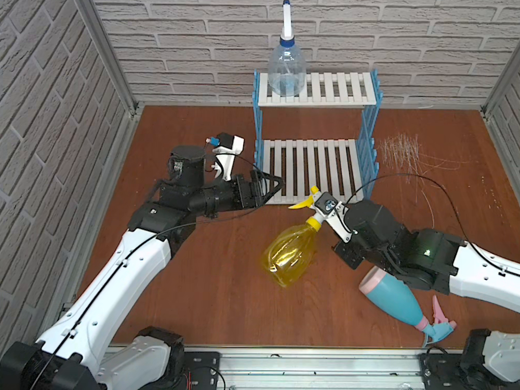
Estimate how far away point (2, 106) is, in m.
0.707
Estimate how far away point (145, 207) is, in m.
0.578
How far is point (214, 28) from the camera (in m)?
1.054
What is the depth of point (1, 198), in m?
0.709
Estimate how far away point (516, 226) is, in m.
0.974
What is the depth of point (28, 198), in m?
0.784
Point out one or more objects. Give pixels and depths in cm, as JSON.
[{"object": "clear spray bottle blue cap", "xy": [287, 69], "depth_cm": 88.8}, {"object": "pile of thin dry straws", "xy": [404, 149], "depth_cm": 112.3}]
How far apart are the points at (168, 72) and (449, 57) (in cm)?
85.7
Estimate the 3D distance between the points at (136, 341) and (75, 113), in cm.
59.3
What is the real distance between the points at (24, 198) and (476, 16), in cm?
117.4
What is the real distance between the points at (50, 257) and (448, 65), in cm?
118.4
